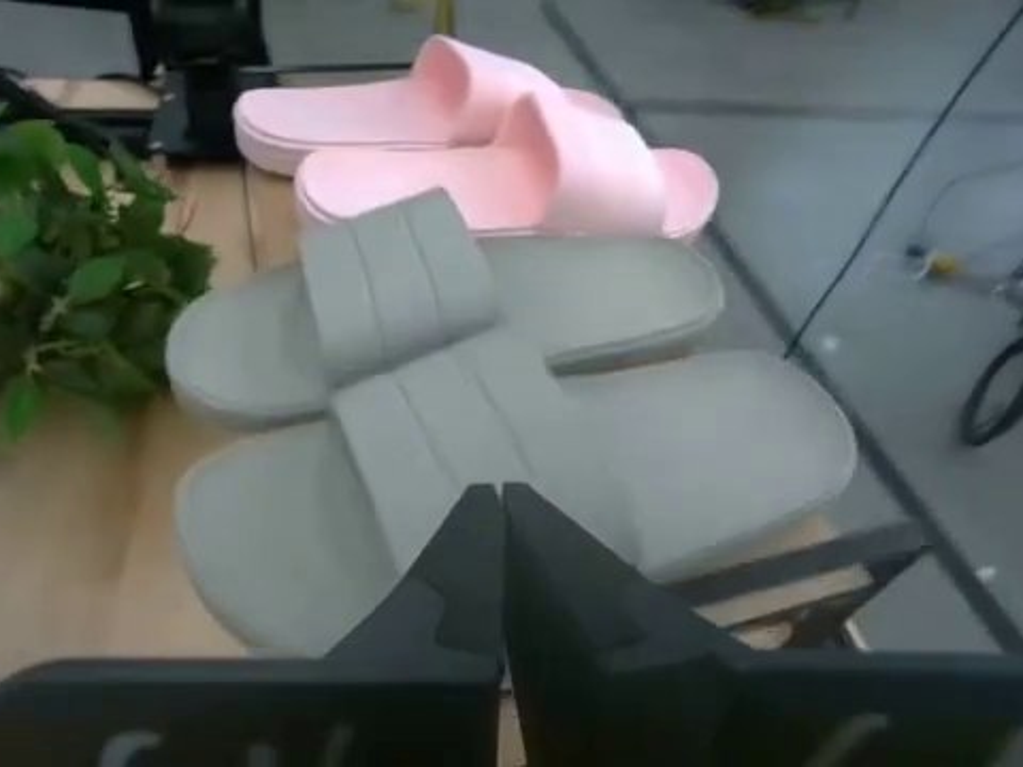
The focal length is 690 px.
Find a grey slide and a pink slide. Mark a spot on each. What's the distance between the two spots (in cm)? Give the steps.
Grey slide: pixel (397, 286), depth ~ 27.3 cm
Pink slide: pixel (431, 109), depth ~ 43.9 cm
Offset across the image ~ 13.8 cm
Depth offset = 43.9 - 27.3 = 16.6 cm
Straight-line distance = sqrt(offset across the image**2 + depth offset**2) = sqrt(13.8**2 + 16.6**2) = 21.6 cm
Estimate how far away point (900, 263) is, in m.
2.338
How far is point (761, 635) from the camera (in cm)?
24.1
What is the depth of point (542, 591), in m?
0.076
